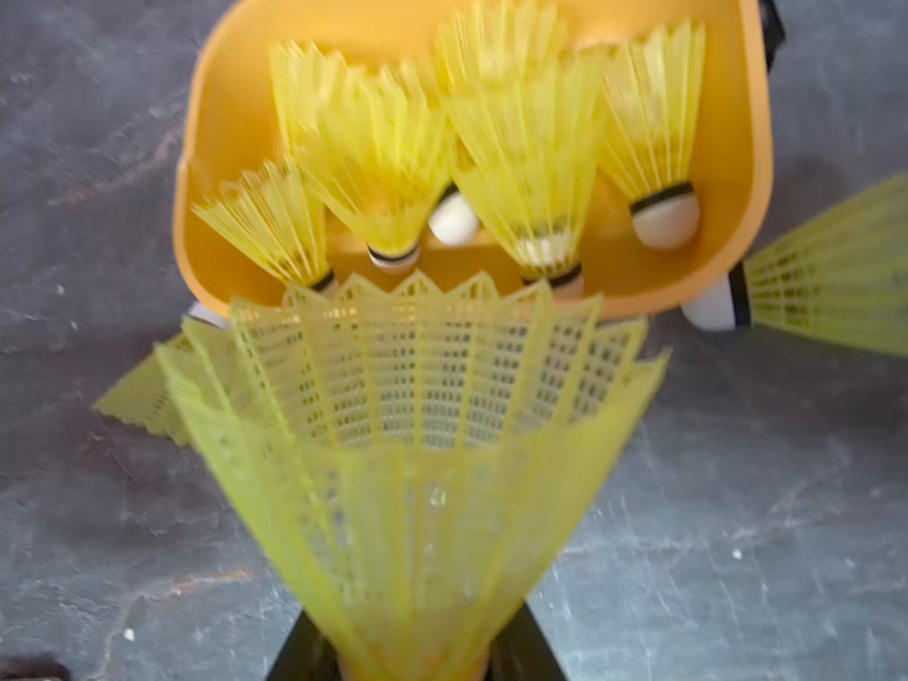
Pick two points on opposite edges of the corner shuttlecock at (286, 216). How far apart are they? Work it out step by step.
Real span ≈ 4.2 cm
Edges: (251, 259), (306, 192)
Span in the image = √((306 − 251)² + (259 − 192)²) = 87 px
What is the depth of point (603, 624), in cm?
21.2
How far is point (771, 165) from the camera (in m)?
0.166
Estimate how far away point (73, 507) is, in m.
0.302
